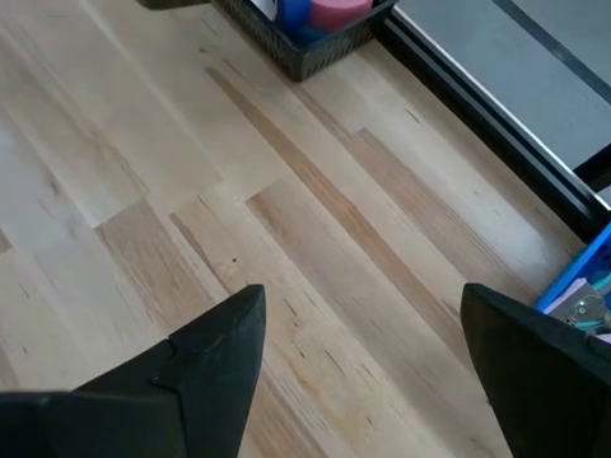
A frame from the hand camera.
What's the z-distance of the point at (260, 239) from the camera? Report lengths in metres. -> 0.287 metres
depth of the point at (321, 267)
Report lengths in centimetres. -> 28.3 centimetres
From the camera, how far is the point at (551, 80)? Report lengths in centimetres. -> 149.0 centimetres
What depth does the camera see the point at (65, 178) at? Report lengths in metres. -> 0.293 metres
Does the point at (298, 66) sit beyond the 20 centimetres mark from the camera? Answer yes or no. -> Yes
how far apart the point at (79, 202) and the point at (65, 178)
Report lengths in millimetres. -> 22 millimetres
